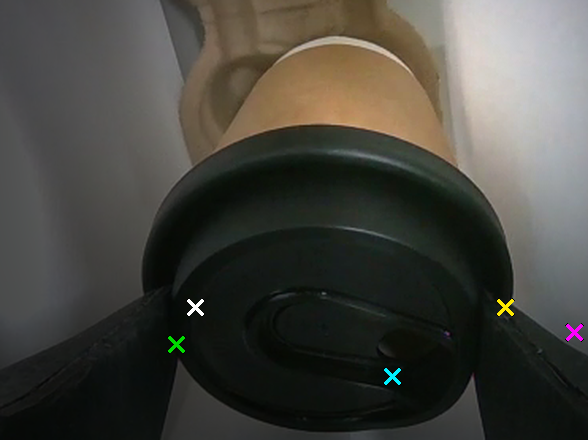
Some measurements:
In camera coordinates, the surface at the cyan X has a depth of 5.7 inches.
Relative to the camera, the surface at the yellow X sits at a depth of 5.0 inches.
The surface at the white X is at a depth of 5.4 inches.
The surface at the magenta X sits 7.2 inches from the camera.
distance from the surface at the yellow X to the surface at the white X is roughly 2.6 inches
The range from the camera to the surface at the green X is 5.7 inches.
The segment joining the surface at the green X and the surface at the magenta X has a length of 4.7 inches.
